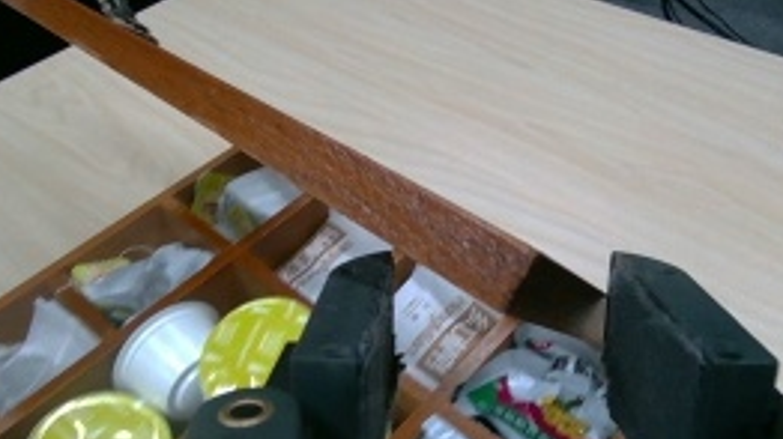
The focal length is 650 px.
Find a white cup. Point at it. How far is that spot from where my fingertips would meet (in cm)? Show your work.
Where the fingertips would meet: at (495, 297), depth: about 11.2 cm
White cup: at (156, 359), depth: about 27.2 cm
Forward = object depth - fingertip depth = 27.2 - 11.2 = 16.0 cm
Right of the fingertips: about -12.9 cm
Down from the fingertips: about 3.6 cm
Total distance = sqrt(forward^2 + right^2 + down^2) = sqrt(16.0^2 + (-12.9)^2 + 3.6^2) = 20.9 cm
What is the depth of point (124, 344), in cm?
27.5
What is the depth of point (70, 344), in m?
0.291
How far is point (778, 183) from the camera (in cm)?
38.6
